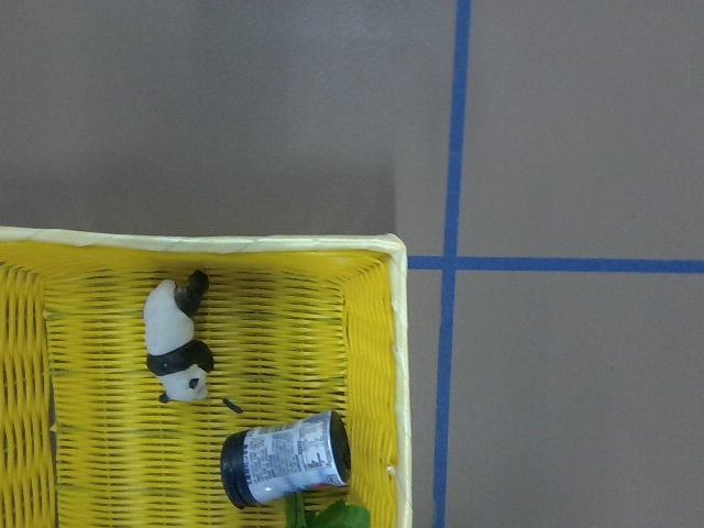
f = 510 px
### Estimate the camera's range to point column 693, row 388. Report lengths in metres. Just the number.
0.387

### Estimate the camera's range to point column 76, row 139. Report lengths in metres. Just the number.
0.371

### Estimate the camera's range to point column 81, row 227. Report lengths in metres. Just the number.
0.376

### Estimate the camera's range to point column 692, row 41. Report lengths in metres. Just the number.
0.364

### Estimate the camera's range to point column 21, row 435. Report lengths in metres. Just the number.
0.354

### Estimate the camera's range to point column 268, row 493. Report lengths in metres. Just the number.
0.338

